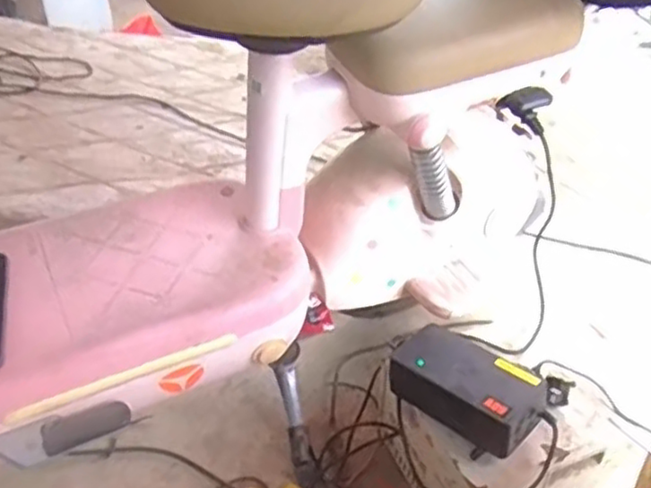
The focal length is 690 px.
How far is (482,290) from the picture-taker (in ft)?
3.395

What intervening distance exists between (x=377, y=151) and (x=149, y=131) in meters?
0.890

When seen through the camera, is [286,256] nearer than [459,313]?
Yes

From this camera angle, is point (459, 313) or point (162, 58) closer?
point (459, 313)

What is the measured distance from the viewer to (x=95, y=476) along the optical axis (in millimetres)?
971

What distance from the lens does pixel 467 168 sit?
1016 millimetres

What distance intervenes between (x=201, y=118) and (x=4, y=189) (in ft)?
2.054

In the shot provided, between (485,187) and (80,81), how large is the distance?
1279 mm

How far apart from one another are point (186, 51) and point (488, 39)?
1.577m

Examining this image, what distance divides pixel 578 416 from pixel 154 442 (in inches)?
23.37

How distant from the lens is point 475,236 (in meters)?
1.058

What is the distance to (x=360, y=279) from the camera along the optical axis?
100.0 centimetres

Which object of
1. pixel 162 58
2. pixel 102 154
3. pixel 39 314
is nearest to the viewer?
pixel 39 314

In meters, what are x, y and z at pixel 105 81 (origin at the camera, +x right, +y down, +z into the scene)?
(-0.612, -0.453, 1.919)

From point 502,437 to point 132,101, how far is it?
1.401m

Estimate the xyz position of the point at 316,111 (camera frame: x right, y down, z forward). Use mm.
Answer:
(-11, -161, 840)

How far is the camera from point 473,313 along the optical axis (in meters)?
1.007

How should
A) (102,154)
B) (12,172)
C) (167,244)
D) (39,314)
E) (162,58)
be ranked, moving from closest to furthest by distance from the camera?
(39,314) → (167,244) → (12,172) → (102,154) → (162,58)

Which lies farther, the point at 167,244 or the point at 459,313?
the point at 459,313

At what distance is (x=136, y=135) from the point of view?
5.483ft

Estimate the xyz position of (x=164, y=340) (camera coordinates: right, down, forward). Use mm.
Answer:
(-188, 113, 808)

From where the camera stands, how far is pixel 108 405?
80.5cm

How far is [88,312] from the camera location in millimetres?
812
